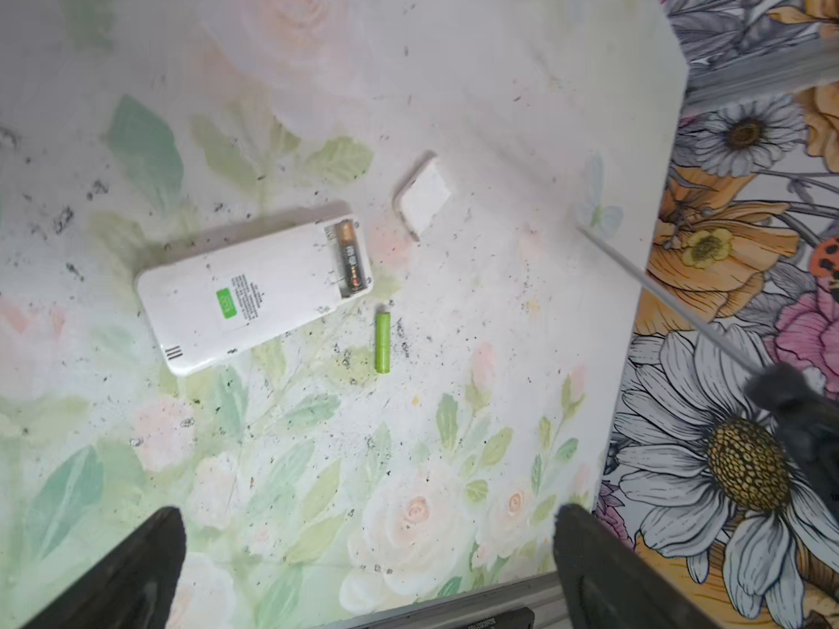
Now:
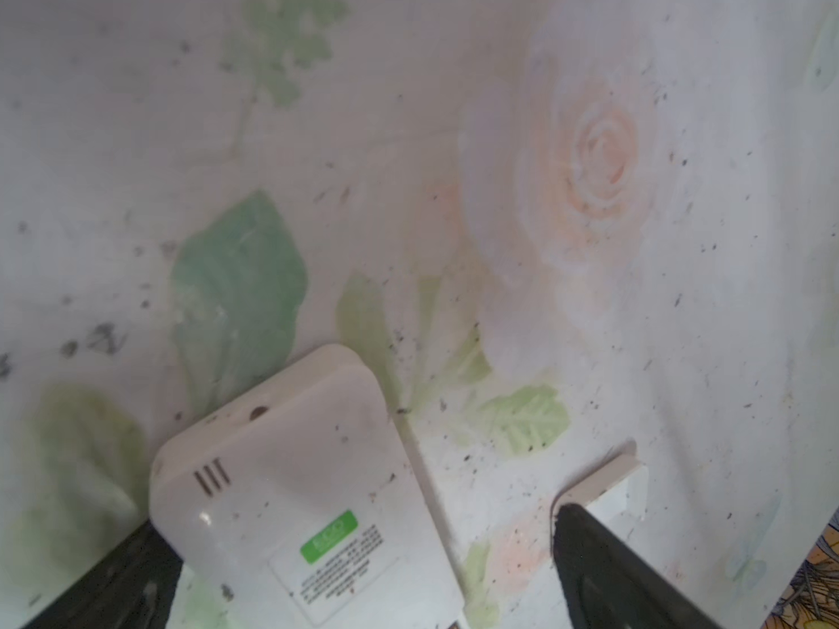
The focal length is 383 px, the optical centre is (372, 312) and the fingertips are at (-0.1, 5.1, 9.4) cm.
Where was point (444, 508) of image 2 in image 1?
[319, 227]
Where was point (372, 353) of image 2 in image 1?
[225, 152]
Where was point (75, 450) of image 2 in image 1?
[117, 240]
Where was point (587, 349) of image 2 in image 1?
[357, 105]
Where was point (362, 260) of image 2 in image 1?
[191, 107]
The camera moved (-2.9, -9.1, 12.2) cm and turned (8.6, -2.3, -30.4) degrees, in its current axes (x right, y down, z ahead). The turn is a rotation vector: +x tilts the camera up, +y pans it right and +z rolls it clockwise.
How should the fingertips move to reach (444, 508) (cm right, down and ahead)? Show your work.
In image 1: (319, 227)
Lens distortion: small, but non-square pixels can throw off triangulation
Estimated depth ≈ 14.0 cm
Right of the camera ≈ 2.7 cm
Down from the camera ≈ 6.7 cm
From the fingertips = (right, down, depth) - fingertips = (2.7, 6.7, 14.0) - (-0.1, 5.1, 9.4) = (2.8, 1.6, 4.6) cm
Would the fingertips close on that exact spot? no
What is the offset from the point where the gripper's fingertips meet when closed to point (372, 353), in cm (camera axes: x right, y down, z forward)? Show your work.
In image 1: (225, 152)
Lens distortion: small, but non-square pixels can throw off triangulation
Estimated depth ≈ 11.0 cm
Right of the camera = (x - centre x) · depth / focal length = (372 - 372) · 11.0 / 383 = 0.0 cm
Down from the camera = (y - centre y) · depth / focal length = (353 - 312) · 11.0 / 383 = 1.2 cm
From the fingertips = (right, down, depth) - fingertips = (0.0, 1.2, 11.0) - (-0.1, 5.1, 9.4) = (0.1, -3.9, 1.6) cm
Would the fingertips close on that exact spot? no
